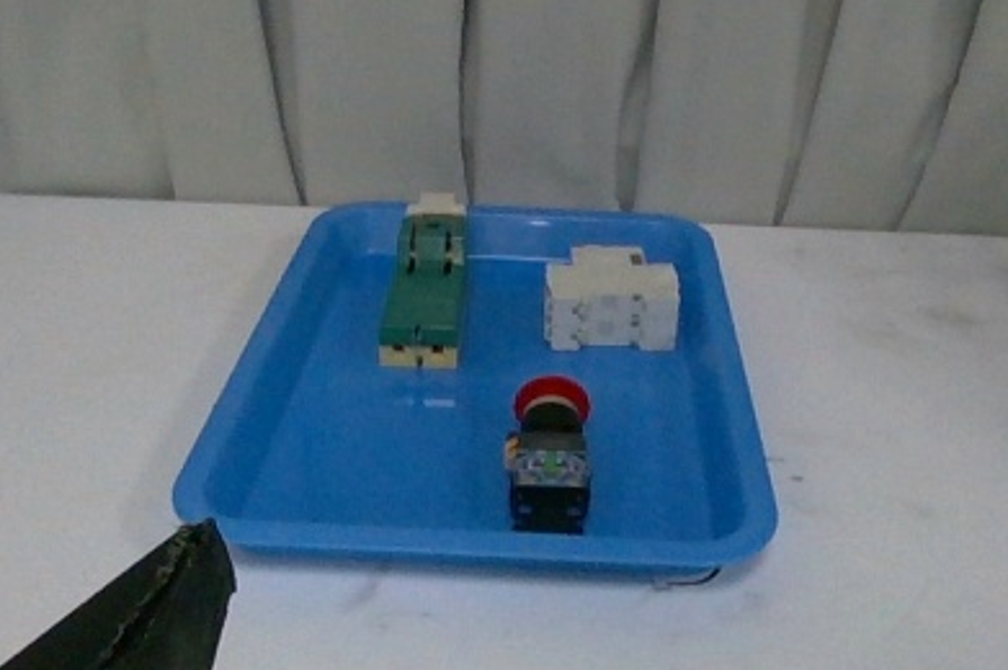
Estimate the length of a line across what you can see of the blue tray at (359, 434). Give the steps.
Real size ≈ 25.6 cm
Edge pixels: (236, 369), (751, 404)
Size in pixels = √((751 − 236)² + (404 − 369)²) = 516 px
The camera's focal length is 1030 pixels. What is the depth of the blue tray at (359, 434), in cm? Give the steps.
Depth = focal length × real size / size in pixels = 1030 × 25.6 / 516 = 51.1 cm
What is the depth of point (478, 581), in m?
0.448
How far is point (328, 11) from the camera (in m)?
0.652
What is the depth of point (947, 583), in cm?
45.4
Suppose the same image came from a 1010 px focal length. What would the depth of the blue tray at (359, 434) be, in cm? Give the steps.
Depth = focal length × real size / size in pixels = 1010 × 25.6 / 516 = 50.1 cm
